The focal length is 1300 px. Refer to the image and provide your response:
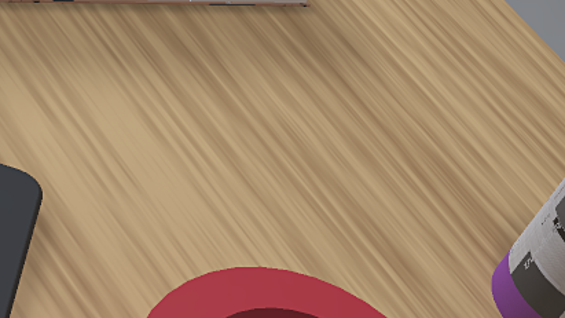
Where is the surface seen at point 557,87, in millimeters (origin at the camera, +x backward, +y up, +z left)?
(-667, 37, -142)

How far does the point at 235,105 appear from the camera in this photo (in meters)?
0.553

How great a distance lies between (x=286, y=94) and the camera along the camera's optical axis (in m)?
0.572

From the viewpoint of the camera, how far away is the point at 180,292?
0.400 metres

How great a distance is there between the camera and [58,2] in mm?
554

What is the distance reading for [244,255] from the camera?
49.2 cm

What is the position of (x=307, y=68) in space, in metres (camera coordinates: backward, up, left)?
(-0.592, 0.041, -0.011)

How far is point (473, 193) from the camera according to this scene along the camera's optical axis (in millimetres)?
575

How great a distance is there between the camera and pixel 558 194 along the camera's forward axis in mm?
502

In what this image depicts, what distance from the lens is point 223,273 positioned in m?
0.412

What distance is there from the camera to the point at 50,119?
503 mm
